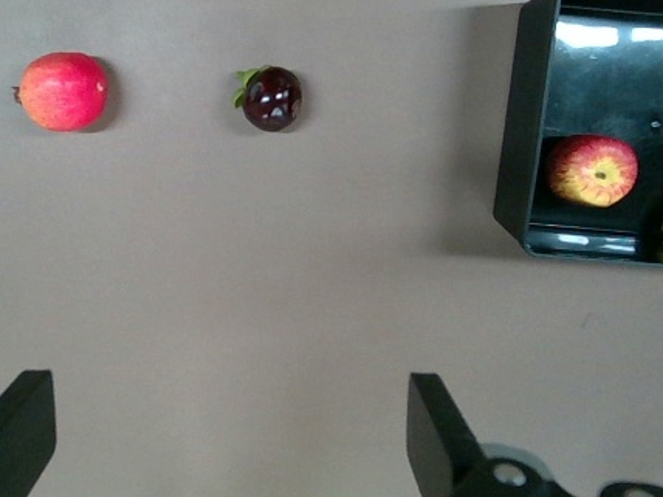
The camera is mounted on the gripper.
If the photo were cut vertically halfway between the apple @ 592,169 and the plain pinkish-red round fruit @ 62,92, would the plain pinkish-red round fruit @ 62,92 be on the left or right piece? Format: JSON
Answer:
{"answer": "left"}
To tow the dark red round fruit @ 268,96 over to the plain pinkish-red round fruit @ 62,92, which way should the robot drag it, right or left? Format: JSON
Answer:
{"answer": "left"}
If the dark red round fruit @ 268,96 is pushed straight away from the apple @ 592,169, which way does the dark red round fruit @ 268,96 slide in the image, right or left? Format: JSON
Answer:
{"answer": "left"}
